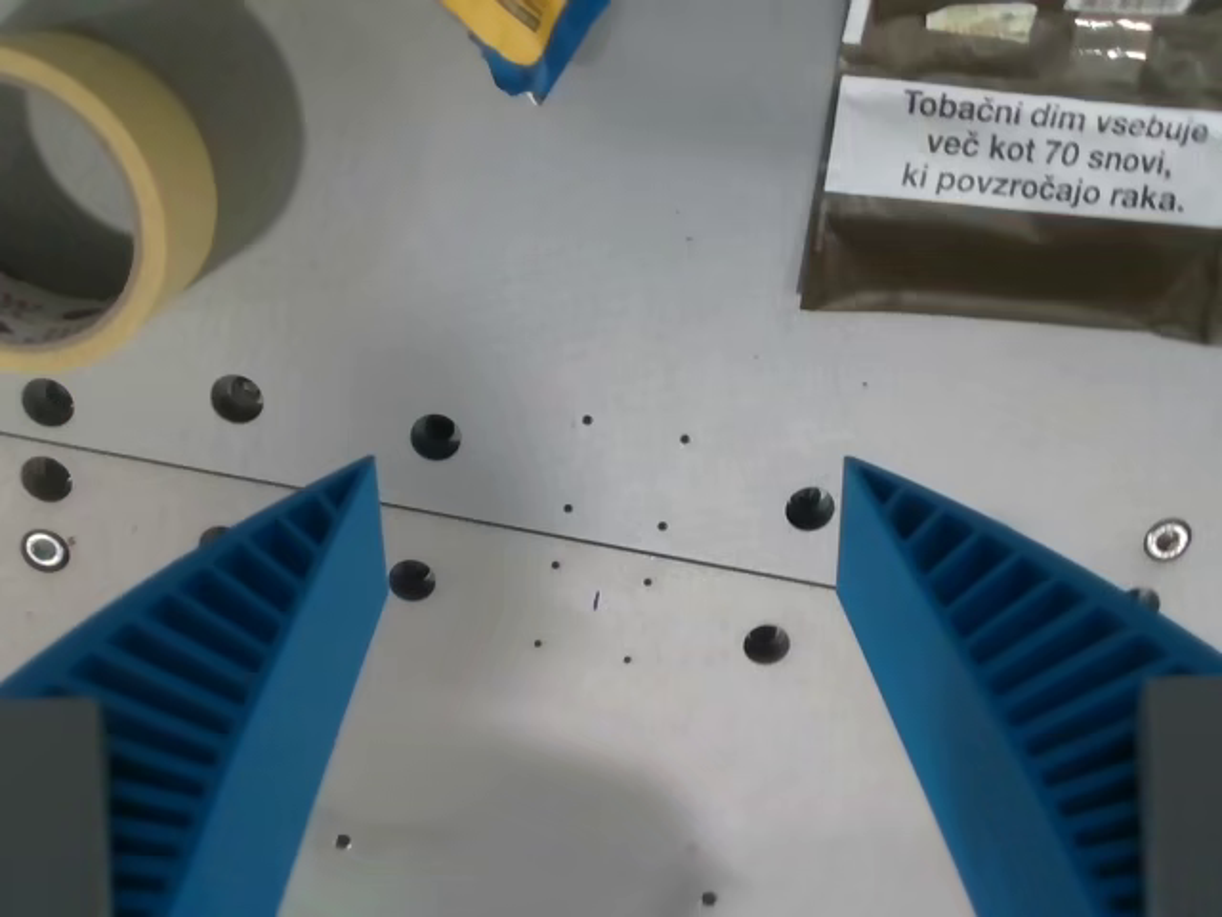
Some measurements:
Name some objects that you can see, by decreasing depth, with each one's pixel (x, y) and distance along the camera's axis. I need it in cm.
brown tobacco pouch: [867, 251], 38.3 cm
beige masking tape roll: [165, 163], 34.1 cm

